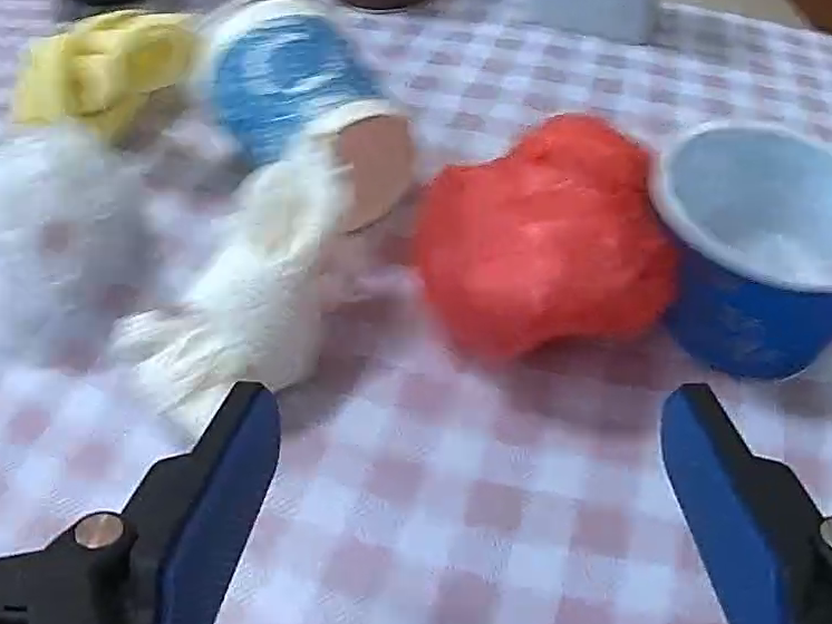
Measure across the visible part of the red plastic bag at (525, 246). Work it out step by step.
True span ≈ 6.9 cm
Edge pixels: (420, 276), (652, 211)
Span in the image = sqrt((652 - 420)^2 + (276 - 211)^2) = 241 px
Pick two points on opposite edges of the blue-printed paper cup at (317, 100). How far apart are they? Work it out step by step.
True span ≈ 5.3 cm
Edge pixels: (244, 152), (366, 66)
Span in the image = sqrt((366 - 244)^2 + (152 - 66)^2) = 149 px
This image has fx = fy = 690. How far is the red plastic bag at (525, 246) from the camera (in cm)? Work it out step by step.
Distance = focal length * true span / span in the image = 690 * 6.9 / 241 = 19.8 cm
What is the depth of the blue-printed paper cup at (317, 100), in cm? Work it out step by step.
Distance = focal length * true span / span in the image = 690 * 5.3 / 149 = 24.5 cm
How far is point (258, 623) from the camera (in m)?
0.141
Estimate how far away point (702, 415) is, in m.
0.103
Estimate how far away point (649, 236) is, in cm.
18.3
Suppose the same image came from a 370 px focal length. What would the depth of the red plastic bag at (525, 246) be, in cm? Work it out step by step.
Distance = focal length * true span / span in the image = 370 * 6.9 / 241 = 10.6 cm
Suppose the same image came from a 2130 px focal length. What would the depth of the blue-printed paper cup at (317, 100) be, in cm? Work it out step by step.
Distance = focal length * true span / span in the image = 2130 * 5.3 / 149 = 75.8 cm
